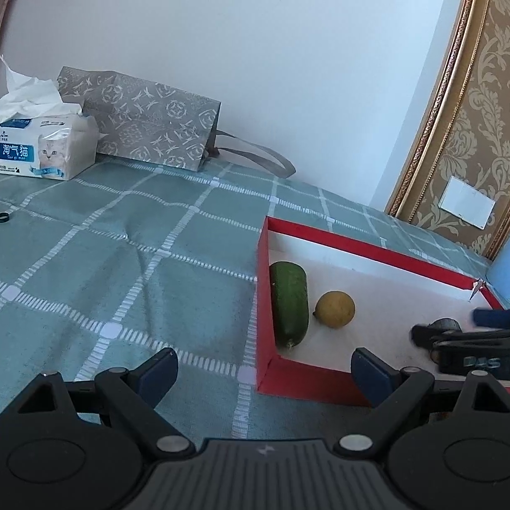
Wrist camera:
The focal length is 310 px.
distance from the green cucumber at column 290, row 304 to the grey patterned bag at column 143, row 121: 389 mm
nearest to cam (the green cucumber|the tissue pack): The green cucumber
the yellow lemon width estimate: 32 mm
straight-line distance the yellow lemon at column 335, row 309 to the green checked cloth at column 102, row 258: 192 mm
